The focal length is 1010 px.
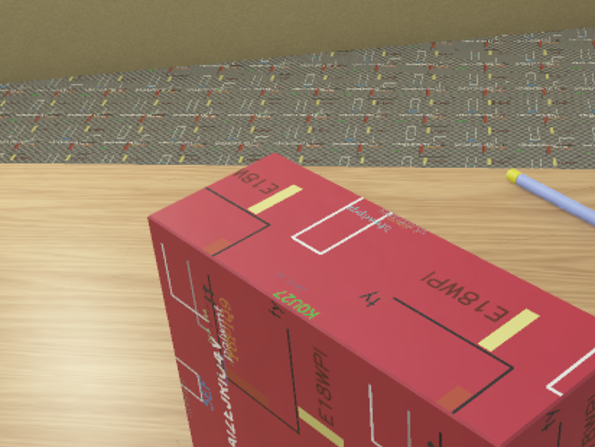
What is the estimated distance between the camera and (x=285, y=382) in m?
0.352

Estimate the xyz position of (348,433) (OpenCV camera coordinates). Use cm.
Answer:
(1.7, 6.9, 33.2)

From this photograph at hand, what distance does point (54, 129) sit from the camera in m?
2.772

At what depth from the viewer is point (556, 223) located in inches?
28.78

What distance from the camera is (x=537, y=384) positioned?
0.289 metres

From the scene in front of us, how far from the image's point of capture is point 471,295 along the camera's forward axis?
32.5 cm

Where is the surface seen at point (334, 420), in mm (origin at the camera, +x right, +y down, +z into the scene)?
(12, 66, 335)

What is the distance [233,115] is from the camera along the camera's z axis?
2.757 meters

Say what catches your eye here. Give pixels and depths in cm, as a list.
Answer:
- pen (563, 201): 73.9 cm
- box (393, 441): 31.2 cm

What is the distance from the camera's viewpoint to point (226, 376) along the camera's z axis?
0.388 m

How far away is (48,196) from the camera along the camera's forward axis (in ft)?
2.691
